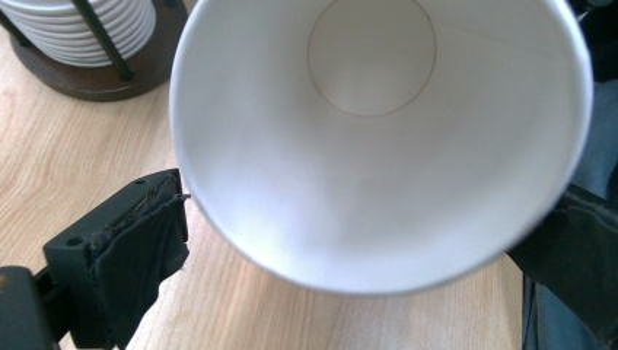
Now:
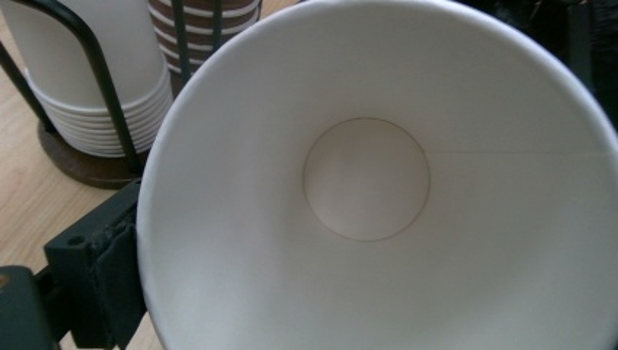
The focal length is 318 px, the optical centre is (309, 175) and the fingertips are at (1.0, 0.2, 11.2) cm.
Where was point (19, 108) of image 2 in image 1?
out of view
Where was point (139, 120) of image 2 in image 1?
[113, 17]
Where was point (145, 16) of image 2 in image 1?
out of view
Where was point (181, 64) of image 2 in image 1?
out of view
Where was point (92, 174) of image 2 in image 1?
[83, 87]
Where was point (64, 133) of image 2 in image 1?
[40, 44]
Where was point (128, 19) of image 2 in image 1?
out of view
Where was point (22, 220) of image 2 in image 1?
[30, 142]
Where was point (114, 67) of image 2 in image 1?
out of view
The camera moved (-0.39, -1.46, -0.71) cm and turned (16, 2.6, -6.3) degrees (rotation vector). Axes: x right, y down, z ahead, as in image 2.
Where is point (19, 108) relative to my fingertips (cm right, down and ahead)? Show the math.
Match in image 1: out of view, so can't triangulate
Depth by eye ≈ 22.9 cm
Right of the camera ≈ -21.1 cm
Down from the camera ≈ -4.8 cm
From the fingertips = (right, down, depth) − fingertips = (-21.1, -4.8, 22.9) − (1.0, 0.2, 11.2) = (-22.1, -5.0, 11.7) cm
Between the fingers? no
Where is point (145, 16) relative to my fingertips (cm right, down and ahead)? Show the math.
Match in image 1: out of view, so can't triangulate
Depth by eye ≈ 17.0 cm
Right of the camera ≈ -8.9 cm
Down from the camera ≈ -8.6 cm
From the fingertips = (right, down, depth) − fingertips = (-8.9, -8.6, 17.0) − (1.0, 0.2, 11.2) = (-9.9, -8.8, 5.8) cm
Between the fingers? no
